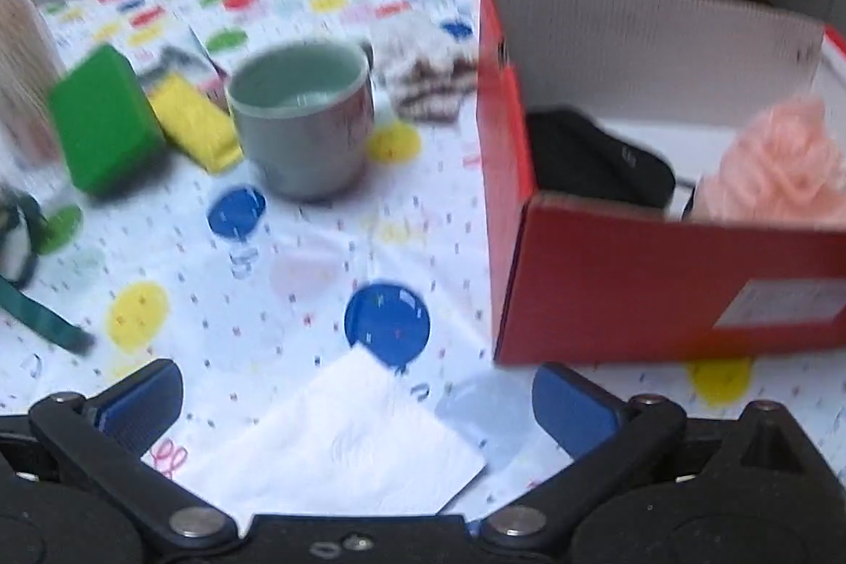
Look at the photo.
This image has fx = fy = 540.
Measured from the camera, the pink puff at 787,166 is 21.7 centimeters away.
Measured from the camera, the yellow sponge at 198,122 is 36.7 centimeters away.
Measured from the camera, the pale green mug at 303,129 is 28.7 centimeters away.
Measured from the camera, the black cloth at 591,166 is 28.9 centimeters away.
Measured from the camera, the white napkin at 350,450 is 22.5 centimeters away.
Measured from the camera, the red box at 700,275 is 17.8 centimeters away.
